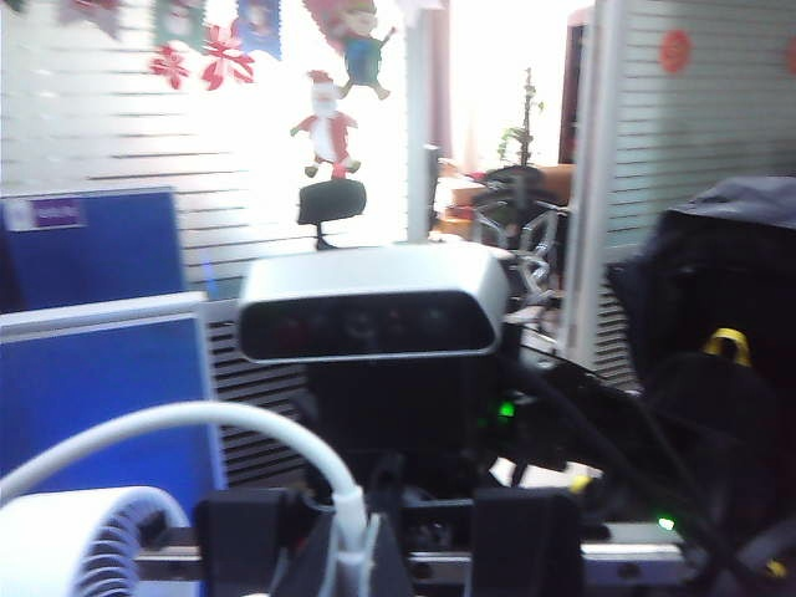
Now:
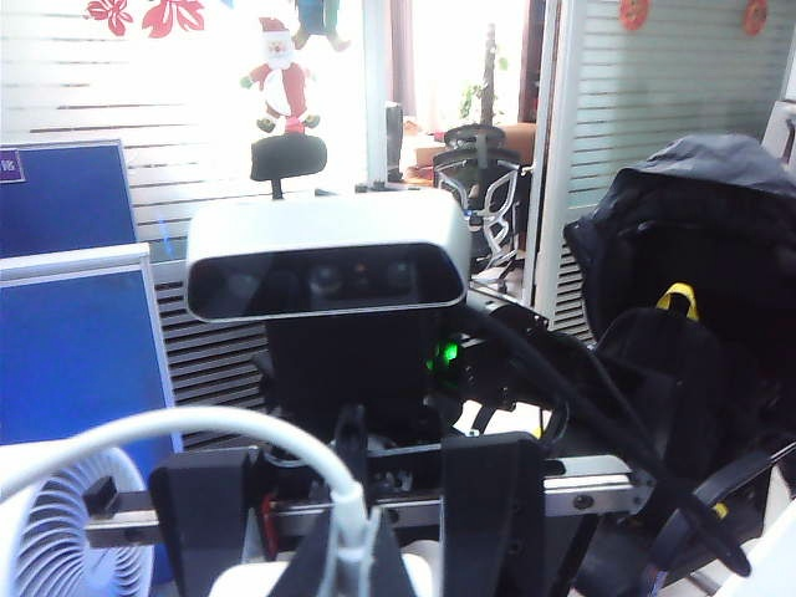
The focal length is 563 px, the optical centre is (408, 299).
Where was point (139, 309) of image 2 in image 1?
[191, 354]
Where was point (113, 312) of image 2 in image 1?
[166, 358]
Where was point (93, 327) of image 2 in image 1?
[147, 372]
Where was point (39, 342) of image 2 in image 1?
[96, 386]
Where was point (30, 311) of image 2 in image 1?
[89, 357]
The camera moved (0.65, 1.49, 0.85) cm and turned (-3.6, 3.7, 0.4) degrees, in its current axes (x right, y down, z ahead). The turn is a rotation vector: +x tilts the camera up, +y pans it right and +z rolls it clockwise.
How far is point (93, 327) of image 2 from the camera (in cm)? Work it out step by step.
In image 1: (147, 372)
Lens distortion: small
With the camera's turn undone = (147, 372) rotated by (3.6, -3.7, -0.4) degrees = (104, 340)
Disparity in y = 340 - 327 = 13 px
Pixels from centre = 340 - 299 = 41 px
Depth = (focal length * move down - pixels from centre * move ahead) / disparity = (563 * 1.49 - 41 * 0.85) / 13 = (838.87 - 34.85) / 13 = 804.02 / 13 = 61.8 cm
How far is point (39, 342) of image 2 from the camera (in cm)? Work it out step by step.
In image 1: (96, 386)
Lens distortion: small
With the camera's turn undone = (96, 386) rotated by (3.6, -3.7, -0.4) degrees = (50, 355)
Disparity in y = 355 - 342 = 13 px
Pixels from centre = 355 - 299 = 56 px
Depth = (focal length * move down - pixels from centre * move ahead) / disparity = (563 * 1.49 - 56 * 0.85) / 13 = (838.87 - 47.6) / 13 = 791.27 / 13 = 60.9 cm
